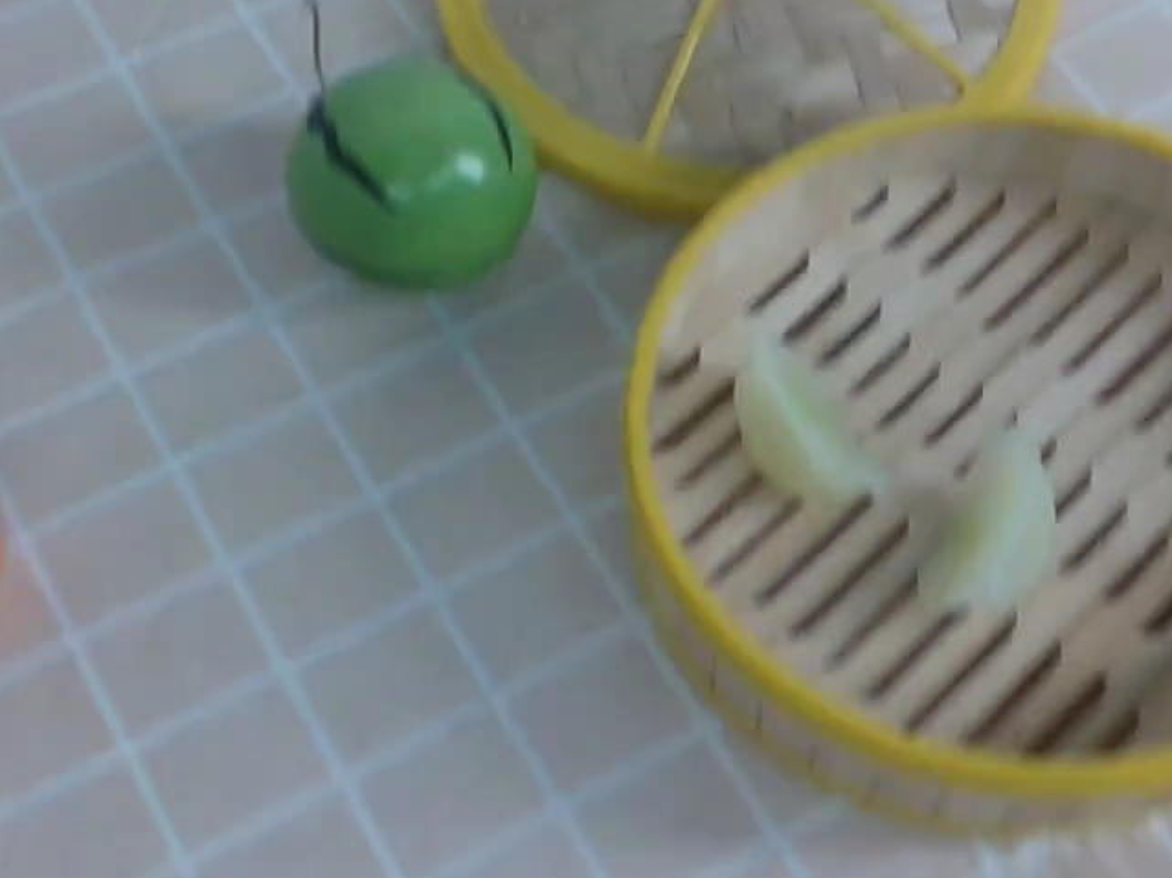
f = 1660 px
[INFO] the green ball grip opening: 7 centimetres
